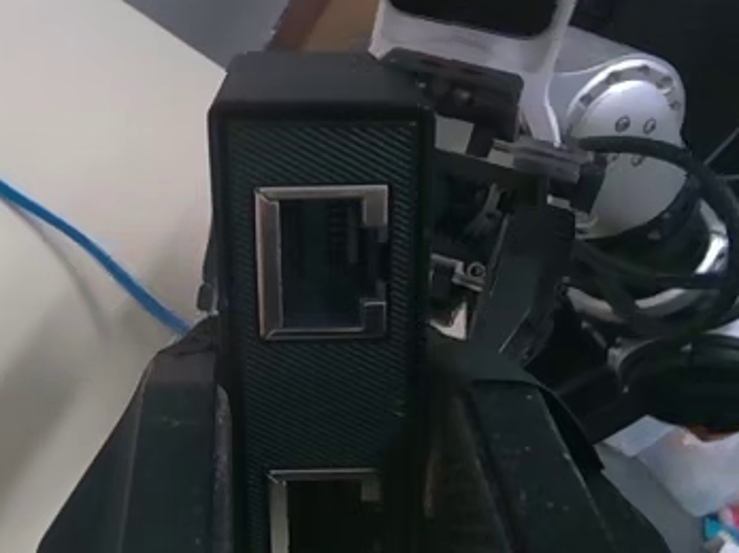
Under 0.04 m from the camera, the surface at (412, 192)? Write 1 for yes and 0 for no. 0
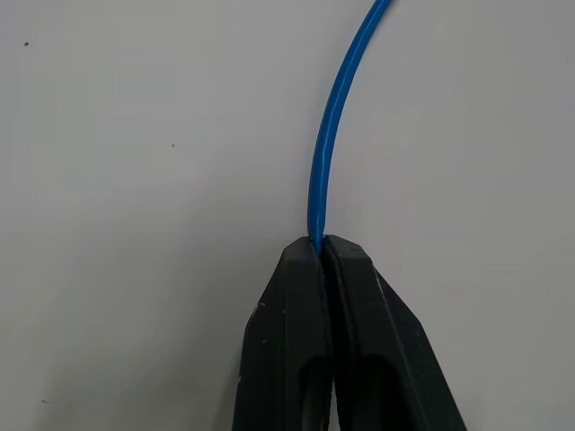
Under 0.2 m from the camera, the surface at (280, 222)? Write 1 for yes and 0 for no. 1
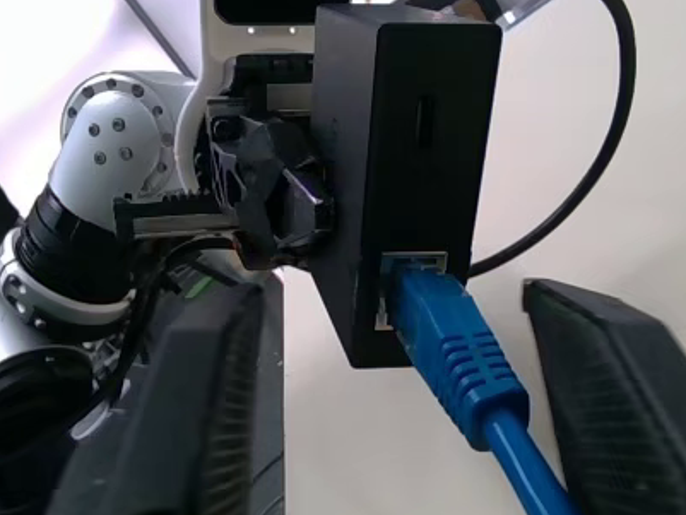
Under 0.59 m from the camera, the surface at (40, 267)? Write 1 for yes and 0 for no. 1
